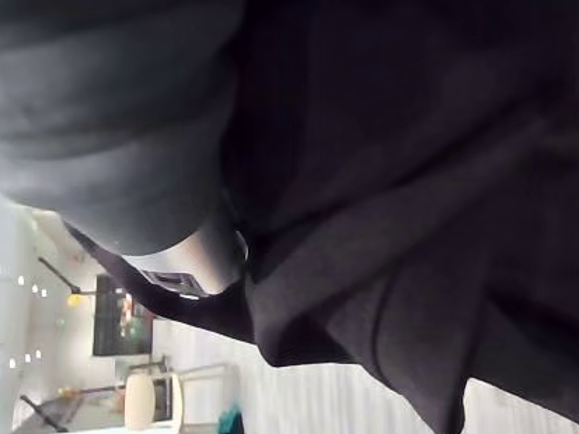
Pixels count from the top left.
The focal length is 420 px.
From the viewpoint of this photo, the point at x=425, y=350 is 0.11 m away.
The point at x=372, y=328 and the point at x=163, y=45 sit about 0.08 m from each other.
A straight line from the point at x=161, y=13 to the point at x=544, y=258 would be 0.16 m long.
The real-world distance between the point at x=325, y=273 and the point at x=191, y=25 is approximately 0.05 m.
